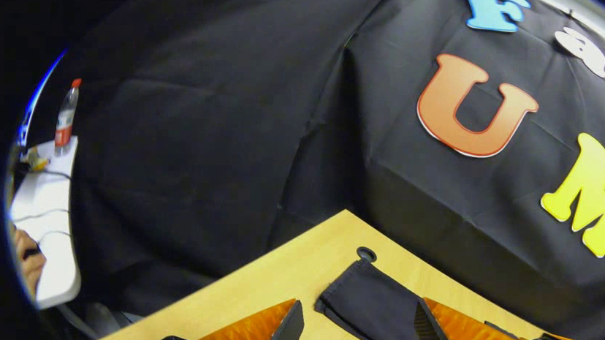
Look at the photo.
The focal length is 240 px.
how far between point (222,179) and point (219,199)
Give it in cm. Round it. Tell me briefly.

From point (222,179) to point (219,199) it is 8 centimetres.

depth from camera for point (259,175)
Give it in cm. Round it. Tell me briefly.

Relative to the camera, point (259,175) sits at a depth of 74 centimetres.

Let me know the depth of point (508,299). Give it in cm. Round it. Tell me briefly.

Point (508,299) is at a depth of 38 centimetres.

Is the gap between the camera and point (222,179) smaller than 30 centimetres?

No

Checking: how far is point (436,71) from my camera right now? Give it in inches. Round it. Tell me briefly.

Measured from the camera, point (436,71) is 21 inches away.

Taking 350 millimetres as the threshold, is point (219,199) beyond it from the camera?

Yes

